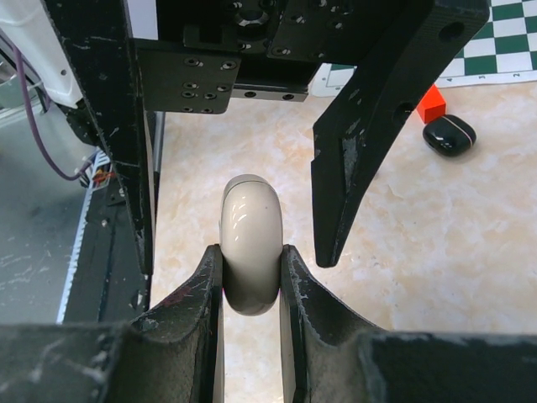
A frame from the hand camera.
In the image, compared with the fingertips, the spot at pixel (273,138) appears higher.
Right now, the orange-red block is 374 millimeters from the gripper tips.
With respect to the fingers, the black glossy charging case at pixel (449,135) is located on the right.
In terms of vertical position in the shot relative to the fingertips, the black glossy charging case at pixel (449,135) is further up.
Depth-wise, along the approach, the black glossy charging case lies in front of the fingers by 239 millimeters.
